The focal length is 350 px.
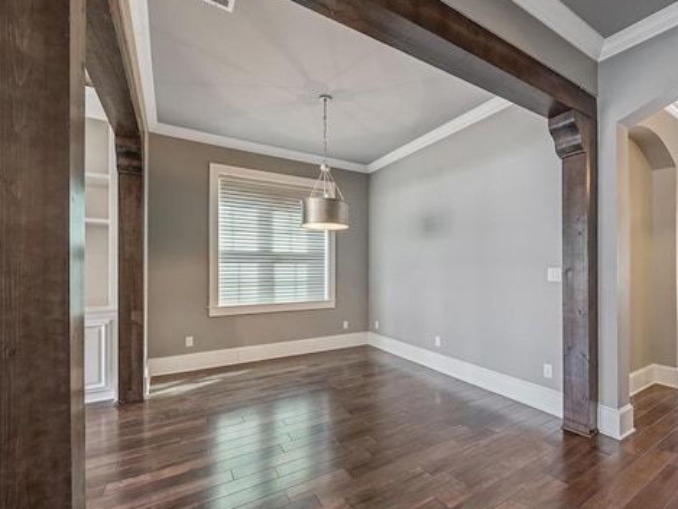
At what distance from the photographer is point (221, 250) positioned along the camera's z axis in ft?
15.4

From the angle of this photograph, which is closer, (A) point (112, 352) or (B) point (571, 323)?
(B) point (571, 323)

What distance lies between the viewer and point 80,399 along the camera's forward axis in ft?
3.56

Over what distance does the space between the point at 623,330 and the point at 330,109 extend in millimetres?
3231

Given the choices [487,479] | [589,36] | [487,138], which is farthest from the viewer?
[487,138]

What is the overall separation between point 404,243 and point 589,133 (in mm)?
2624

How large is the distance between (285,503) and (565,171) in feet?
9.48

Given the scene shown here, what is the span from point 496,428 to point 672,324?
7.94 ft

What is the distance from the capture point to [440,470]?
81.0 inches

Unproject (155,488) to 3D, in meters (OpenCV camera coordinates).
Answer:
(-1.03, 1.34, 2.10)

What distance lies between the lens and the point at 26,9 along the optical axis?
3.20 ft

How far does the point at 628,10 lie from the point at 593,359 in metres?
2.33

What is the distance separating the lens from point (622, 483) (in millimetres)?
1785

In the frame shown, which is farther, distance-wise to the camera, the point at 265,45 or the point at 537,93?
the point at 265,45

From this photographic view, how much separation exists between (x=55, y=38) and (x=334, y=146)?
155 inches

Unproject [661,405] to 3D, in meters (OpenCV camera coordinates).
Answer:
(2.92, 1.36, 2.78)

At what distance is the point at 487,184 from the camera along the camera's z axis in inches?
137

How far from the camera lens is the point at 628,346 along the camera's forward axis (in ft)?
7.83

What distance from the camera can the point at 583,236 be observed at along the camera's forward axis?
238cm

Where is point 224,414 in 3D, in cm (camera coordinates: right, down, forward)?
(-94, 136, 307)

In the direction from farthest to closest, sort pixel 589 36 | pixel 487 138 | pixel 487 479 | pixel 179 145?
pixel 179 145, pixel 487 138, pixel 589 36, pixel 487 479

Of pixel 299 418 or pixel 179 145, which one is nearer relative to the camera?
pixel 299 418

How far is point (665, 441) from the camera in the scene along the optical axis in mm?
2194
